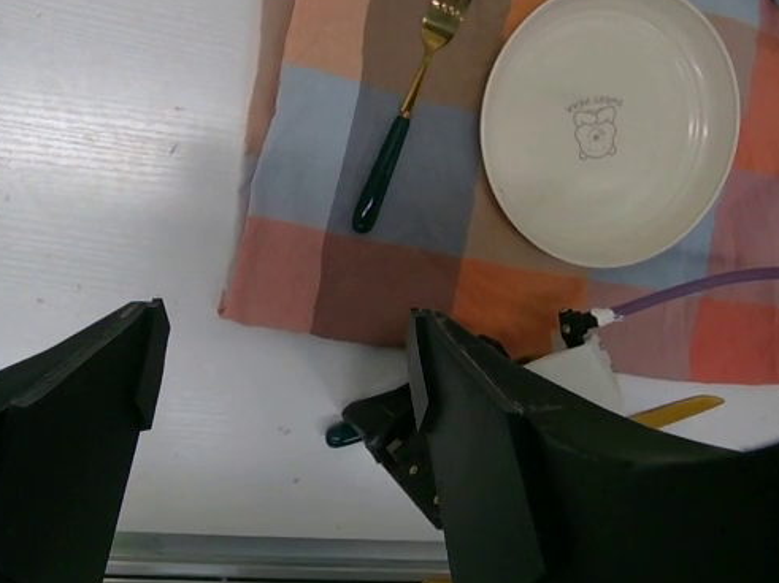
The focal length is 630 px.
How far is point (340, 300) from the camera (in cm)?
43.7
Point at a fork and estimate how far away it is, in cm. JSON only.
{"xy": [389, 163], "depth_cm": 42.6}
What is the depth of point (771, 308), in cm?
49.4
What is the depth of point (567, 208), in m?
0.456
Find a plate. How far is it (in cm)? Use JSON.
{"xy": [610, 119], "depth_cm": 45.1}
